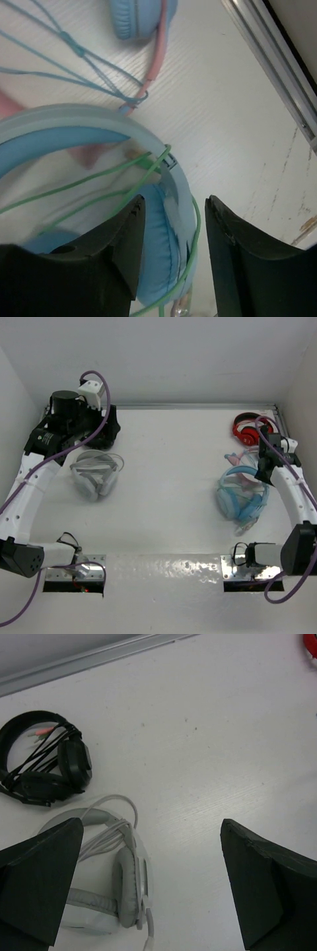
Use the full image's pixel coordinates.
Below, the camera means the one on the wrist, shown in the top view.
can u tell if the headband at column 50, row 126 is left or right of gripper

Left

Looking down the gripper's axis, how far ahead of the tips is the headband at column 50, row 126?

Approximately 37 millimeters

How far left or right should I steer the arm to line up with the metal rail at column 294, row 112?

Right by 146 millimeters

